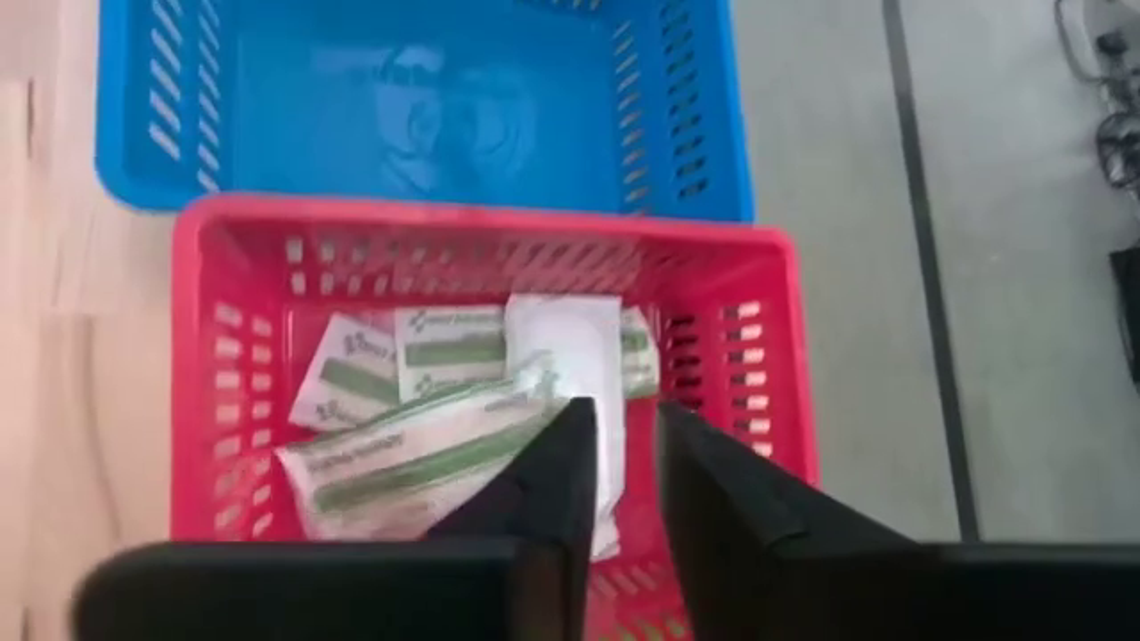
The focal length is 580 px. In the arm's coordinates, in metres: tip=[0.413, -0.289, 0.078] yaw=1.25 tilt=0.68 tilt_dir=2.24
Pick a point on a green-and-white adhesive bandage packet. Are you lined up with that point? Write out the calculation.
Green-and-white adhesive bandage packet: at (449, 337)
Going straight down, the gripper lands at: (518, 423)
Error right in the picture: about -0.018 m
Error up in the picture: about 0.026 m
Picture right, in the arm's axes = (cos(yaw), sin(yaw)) = (cos(1.25), sin(1.25)) = (0.315, 0.949)
Picture up, in the arm's axes = (-sin(yaw), cos(yaw)) = (-0.949, 0.315)
Move = error right * picture right + error up * picture up = -0.018 * (0.315, 0.949) + 0.026 * (-0.949, 0.315) = (-0.030, -0.009) m
New position = tip + move = (0.413, -0.289) + (-0.030, -0.009) = (0.383, -0.298) m
Length of the move = sqrt((-0.030)^2 + (-0.009)^2) = 0.031 m
Lined up (within 0.02 m)? 0.031 >= 0.02, so no
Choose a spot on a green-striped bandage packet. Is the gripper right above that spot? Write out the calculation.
Green-striped bandage packet: at (350, 385)
Going straight down, the gripper lands at: (518, 423)
Error right in the picture: about -0.046 m
Error up in the picture: about 0.010 m
Picture right, in the arm's axes = (cos(yaw), sin(yaw)) = (cos(1.25), sin(1.25)) = (0.315, 0.949)
Picture up, in the arm's axes = (-sin(yaw), cos(yaw)) = (-0.949, 0.315)
Move = error right * picture right + error up * picture up = -0.046 * (0.315, 0.949) + 0.010 * (-0.949, 0.315) = (-0.024, -0.041) m
New position = tip + move = (0.413, -0.289) + (-0.024, -0.041) = (0.389, -0.330) m
Length of the move = sqrt((-0.024)^2 + (-0.041)^2) = 0.048 m
Lined up (within 0.02 m)? 0.048 >= 0.02, so no
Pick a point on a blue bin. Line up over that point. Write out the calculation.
Blue bin: at (517, 104)
Going straight down, the gripper lands at: (518, 423)
Error right in the picture: about 0.002 m
Error up in the picture: about 0.109 m
Picture right, in the arm's axes = (cos(yaw), sin(yaw)) = (cos(1.25), sin(1.25)) = (0.315, 0.949)
Picture up, in the arm's axes = (-sin(yaw), cos(yaw)) = (-0.949, 0.315)
Move = error right * picture right + error up * picture up = 0.002 * (0.315, 0.949) + 0.109 * (-0.949, 0.315) = (-0.103, 0.036) m
New position = tip + move = (0.413, -0.289) + (-0.103, 0.036) = (0.310, -0.253) m
Length of the move = sqrt((-0.103)^2 + 0.036^2) = 0.109 m
Lined up to begin with (within 0.02 m)? 0.109 >= 0.02, so no
